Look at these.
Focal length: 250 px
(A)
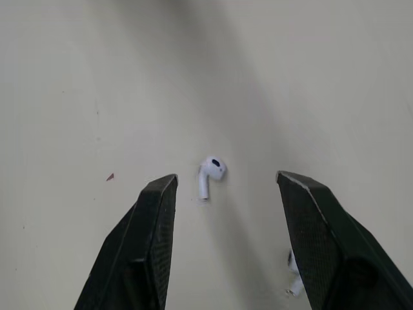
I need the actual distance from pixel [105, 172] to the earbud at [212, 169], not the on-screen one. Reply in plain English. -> The actual distance between pixel [105, 172] and the earbud at [212, 169] is close to 0.067 m.
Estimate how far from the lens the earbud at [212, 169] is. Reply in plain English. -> Relative to the camera, the earbud at [212, 169] sits at a depth of 0.159 m.
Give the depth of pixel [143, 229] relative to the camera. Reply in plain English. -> From the look of it, pixel [143, 229] is 0.066 m from the camera.
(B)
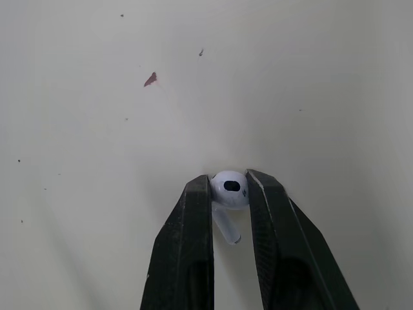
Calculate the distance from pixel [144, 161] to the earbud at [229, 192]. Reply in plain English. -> The 3D distance between pixel [144, 161] and the earbud at [229, 192] comes to 0.038 m.
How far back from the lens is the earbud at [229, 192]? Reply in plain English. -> The camera sees the earbud at [229, 192] at a depth of 0.095 m.
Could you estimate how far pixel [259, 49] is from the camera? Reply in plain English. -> The z-distance from the camera to pixel [259, 49] is 0.094 m.
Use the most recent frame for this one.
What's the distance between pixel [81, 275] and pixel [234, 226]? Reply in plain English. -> Measured in 3D, the distance from pixel [81, 275] to pixel [234, 226] is 0.078 m.
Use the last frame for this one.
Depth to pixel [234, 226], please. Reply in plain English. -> Pixel [234, 226] lies at roughly 0.101 m from the camera.
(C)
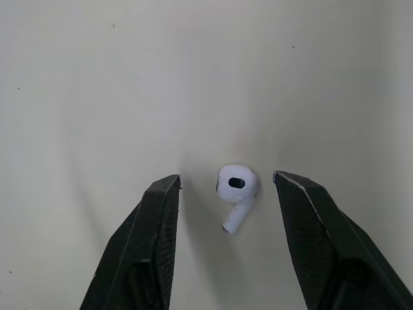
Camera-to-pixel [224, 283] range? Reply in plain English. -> The z-distance from the camera to pixel [224, 283] is 0.114 m.
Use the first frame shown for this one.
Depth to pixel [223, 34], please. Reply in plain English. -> The estimated depth of pixel [223, 34] from the camera is 0.170 m.
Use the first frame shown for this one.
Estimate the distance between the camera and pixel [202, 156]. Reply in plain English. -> The camera depth at pixel [202, 156] is 0.161 m.
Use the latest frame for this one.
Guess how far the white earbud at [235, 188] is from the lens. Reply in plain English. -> Relative to the camera, the white earbud at [235, 188] sits at a depth of 0.098 m.
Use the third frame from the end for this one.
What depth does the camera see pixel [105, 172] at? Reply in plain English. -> The range from the camera to pixel [105, 172] is 0.159 m.
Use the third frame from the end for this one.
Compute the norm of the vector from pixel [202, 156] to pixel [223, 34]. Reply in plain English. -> The direct distance between pixel [202, 156] and pixel [223, 34] works out to 0.085 m.
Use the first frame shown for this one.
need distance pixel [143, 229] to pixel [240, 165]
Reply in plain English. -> Between pixel [143, 229] and pixel [240, 165], the distance is 0.101 m.
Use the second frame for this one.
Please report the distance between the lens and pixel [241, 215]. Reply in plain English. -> The distance between the lens and pixel [241, 215] is 0.101 m.
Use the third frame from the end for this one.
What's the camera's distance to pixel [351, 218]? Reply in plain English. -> From the look of it, pixel [351, 218] is 0.066 m from the camera.
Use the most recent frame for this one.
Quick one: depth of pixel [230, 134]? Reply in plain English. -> The depth of pixel [230, 134] is 0.103 m.
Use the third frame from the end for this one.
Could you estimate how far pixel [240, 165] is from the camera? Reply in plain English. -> Pixel [240, 165] has a depth from the camera of 0.158 m.
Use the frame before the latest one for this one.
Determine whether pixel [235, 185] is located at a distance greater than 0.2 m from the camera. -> No.
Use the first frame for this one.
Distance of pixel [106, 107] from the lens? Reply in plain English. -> Pixel [106, 107] lies at roughly 0.166 m from the camera.
